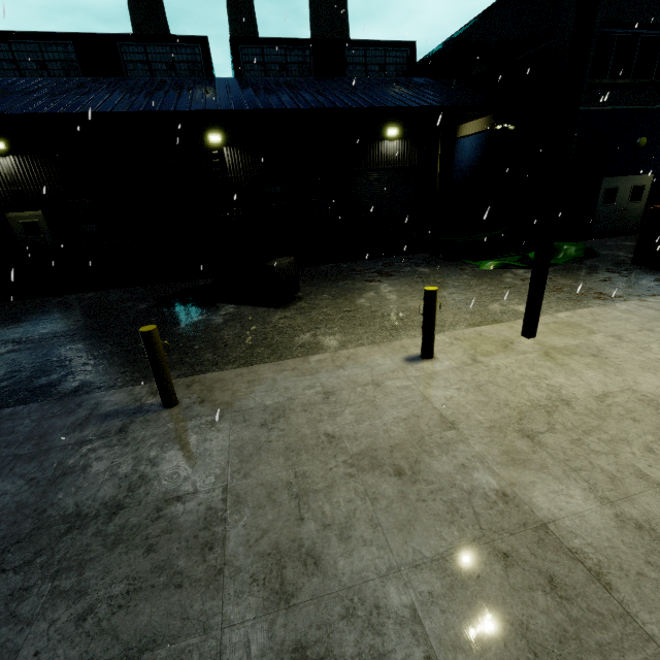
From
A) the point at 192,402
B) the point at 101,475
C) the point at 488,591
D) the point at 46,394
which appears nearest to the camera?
the point at 488,591

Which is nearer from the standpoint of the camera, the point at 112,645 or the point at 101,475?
the point at 112,645

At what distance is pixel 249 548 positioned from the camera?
2723mm

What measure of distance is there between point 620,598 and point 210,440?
3844 millimetres

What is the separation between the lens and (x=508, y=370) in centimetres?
498

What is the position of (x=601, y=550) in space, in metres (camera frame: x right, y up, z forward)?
(2.08, -1.68, 2.53)

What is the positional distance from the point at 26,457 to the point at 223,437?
232 centimetres

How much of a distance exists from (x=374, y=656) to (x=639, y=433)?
360cm

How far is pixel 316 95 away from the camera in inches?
531

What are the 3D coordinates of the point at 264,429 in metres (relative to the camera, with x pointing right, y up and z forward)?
(-0.81, -1.23, 4.09)

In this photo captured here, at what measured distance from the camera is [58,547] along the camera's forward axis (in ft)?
9.32

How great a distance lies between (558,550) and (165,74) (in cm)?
2393

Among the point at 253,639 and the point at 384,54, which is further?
the point at 384,54

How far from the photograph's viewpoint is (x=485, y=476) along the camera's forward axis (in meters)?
3.22

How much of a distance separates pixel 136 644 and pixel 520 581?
266 cm

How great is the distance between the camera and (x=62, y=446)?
406cm

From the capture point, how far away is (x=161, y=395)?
4570 millimetres

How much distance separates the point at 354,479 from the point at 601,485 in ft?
7.49

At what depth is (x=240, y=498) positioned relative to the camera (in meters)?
3.18

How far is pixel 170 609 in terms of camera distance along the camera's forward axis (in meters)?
2.35

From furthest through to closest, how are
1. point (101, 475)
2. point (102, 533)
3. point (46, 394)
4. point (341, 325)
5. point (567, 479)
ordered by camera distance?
point (341, 325)
point (46, 394)
point (101, 475)
point (567, 479)
point (102, 533)

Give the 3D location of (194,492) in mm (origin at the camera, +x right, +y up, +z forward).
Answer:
(-1348, -1614, 3279)

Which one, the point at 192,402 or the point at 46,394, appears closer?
the point at 192,402
